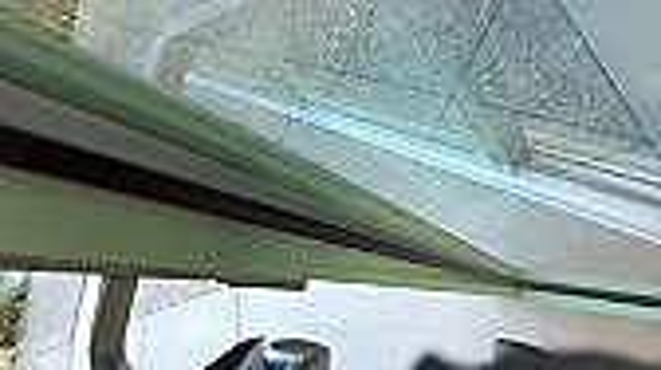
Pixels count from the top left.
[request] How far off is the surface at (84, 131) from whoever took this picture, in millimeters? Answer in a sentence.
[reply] In this image, the depth of the surface at (84, 131) is roughly 125 millimetres.
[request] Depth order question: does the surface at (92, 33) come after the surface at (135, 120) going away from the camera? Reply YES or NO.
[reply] YES
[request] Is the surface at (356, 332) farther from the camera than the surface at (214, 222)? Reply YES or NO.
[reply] YES
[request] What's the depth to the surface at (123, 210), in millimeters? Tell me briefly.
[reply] The camera depth at the surface at (123, 210) is 141 millimetres.
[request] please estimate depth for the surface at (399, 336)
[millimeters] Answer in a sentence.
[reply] From where the picture was taken, the surface at (399, 336) is about 1189 millimetres away.
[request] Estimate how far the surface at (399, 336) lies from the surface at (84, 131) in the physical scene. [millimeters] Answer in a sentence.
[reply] The actual distance between the surface at (84, 131) and the surface at (399, 336) is close to 1231 millimetres.
